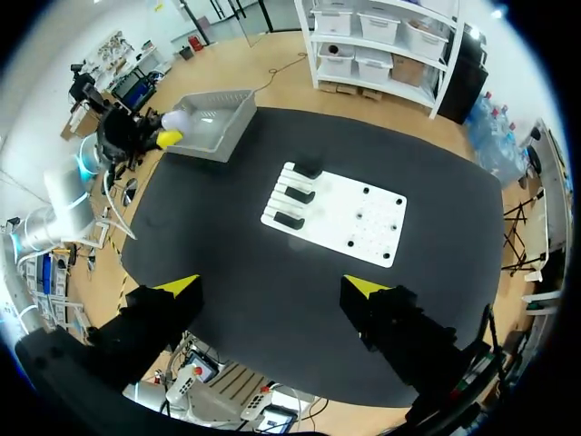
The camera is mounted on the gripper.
nearer of the point at (213, 143) and the point at (262, 89): the point at (213, 143)
the point at (124, 206)–the board near (363, 227) distance: 2274 mm
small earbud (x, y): not in this picture
